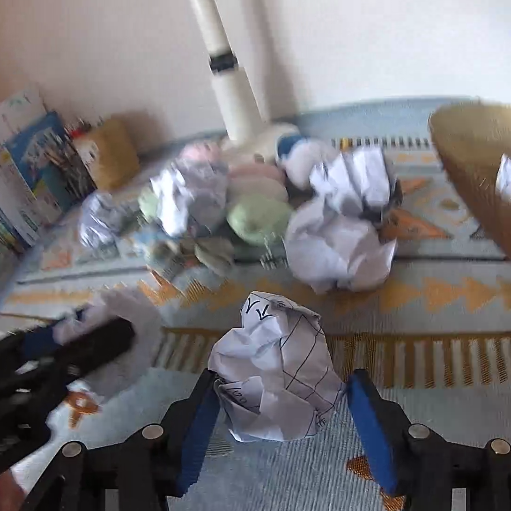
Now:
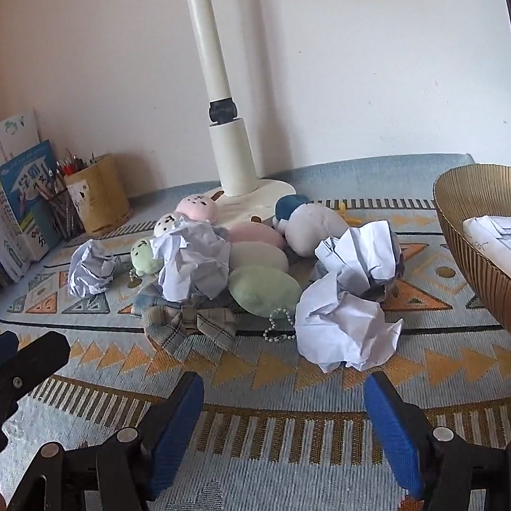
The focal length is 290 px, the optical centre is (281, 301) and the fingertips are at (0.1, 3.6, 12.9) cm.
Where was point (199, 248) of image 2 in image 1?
[196, 183]
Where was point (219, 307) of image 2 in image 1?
[217, 236]
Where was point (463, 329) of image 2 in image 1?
[465, 258]
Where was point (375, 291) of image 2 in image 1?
[370, 216]
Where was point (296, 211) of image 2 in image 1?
[295, 145]
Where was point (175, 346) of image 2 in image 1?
[174, 275]
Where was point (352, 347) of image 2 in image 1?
[340, 262]
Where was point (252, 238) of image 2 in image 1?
[251, 173]
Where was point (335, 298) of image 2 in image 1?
[321, 214]
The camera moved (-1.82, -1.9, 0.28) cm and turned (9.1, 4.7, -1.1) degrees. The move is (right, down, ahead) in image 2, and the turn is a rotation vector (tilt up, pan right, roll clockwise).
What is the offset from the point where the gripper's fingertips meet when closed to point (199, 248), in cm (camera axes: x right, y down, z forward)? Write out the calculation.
In image 1: (196, 183)
Lens distortion: too large to triangulate
Depth ≈ 18.2 cm
Right of the camera ≈ -5.4 cm
Down from the camera ≈ -3.4 cm
From the fingertips = (right, down, depth) − fingertips = (-5.4, -3.4, 18.2) − (0.1, 3.6, 12.9) = (-5.5, -7.0, 5.3) cm
If I closed now, would that point be between the fingertips? no
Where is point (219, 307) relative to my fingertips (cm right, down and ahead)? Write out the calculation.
In image 1: (217, 236)
Lens distortion: small
Corrected for the turn = (217, 236) rotated by (-9.1, -4.7, 1.1) degrees = (194, 281)
Shift in y = 281 − 307 = -26 px
Pixels from centre = 281 − 301 = -20 px
Depth = (focal length × move down − pixels from centre × move ahead) / shift = (290 × (-1.9) − (-20) × 0.28) / (-26) = (-551 − (-5.6)) / (-26) = -545.4 / (-26) = 21.0 cm
Right of the camera = (x − centre x) × depth / focal length = (219 − 281) × 21.0 / 290 = -4.5 cm
Down from the camera = (y − centre y) × depth / focal length = (307 − 301) × 21.0 / 290 = 0.4 cm
From the fingertips = (right, down, depth) − fingertips = (-4.5, 0.4, 21.0) − (0.1, 3.6, 12.9) = (-4.6, -3.2, 8.1) cm
If I closed now, would that point be between the fingertips? no
